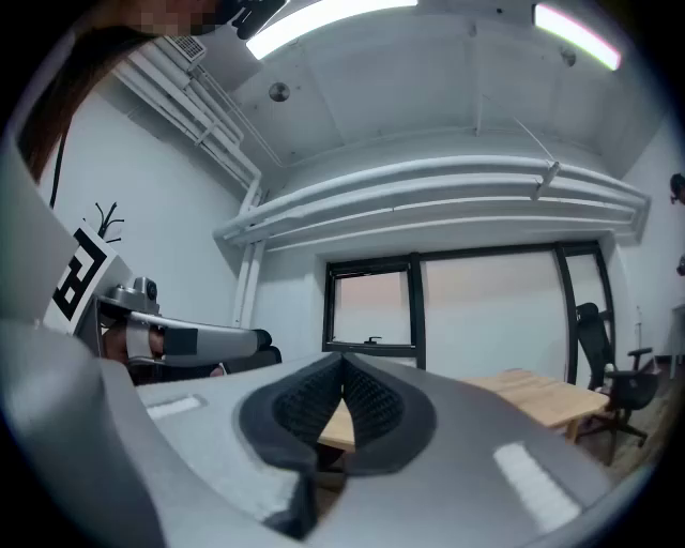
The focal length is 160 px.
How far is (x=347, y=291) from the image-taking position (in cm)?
173.0

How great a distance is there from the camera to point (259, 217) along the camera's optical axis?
1314mm

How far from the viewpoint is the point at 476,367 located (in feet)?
3.456

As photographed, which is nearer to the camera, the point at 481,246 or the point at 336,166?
the point at 481,246

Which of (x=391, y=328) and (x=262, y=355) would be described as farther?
(x=391, y=328)

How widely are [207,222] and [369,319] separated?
2093 mm

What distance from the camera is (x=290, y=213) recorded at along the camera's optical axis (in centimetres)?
138.6

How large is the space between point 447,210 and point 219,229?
2289 millimetres

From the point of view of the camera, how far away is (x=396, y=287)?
5.118 feet

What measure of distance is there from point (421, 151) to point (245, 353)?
83.86 inches

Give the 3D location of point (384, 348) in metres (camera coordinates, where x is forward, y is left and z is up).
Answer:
(1.378, -0.374, -0.695)

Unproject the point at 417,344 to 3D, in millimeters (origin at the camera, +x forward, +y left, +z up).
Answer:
(1244, -630, -611)

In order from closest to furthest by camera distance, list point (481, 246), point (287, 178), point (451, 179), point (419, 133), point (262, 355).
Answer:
point (451, 179)
point (262, 355)
point (481, 246)
point (419, 133)
point (287, 178)

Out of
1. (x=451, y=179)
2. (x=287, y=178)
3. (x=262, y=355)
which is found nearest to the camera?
(x=451, y=179)

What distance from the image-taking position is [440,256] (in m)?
1.447

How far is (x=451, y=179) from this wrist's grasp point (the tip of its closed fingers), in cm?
134.4

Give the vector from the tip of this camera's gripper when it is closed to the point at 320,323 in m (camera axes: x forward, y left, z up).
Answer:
(1.473, 0.227, -0.465)

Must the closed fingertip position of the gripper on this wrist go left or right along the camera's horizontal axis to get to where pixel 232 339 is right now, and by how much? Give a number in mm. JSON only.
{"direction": "left", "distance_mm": 83}

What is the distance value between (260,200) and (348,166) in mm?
1268

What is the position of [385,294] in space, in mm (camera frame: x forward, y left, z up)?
(1577, -418, -224)

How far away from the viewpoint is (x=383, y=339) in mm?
1464

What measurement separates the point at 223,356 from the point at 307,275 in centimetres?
148.2

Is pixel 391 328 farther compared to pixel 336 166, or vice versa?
pixel 336 166

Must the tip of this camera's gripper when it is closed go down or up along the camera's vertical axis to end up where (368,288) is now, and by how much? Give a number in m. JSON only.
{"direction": "down", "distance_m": 0.113}

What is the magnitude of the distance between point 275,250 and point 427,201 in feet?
5.421

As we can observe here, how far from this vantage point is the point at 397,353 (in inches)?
52.16

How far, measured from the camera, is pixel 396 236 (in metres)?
1.362
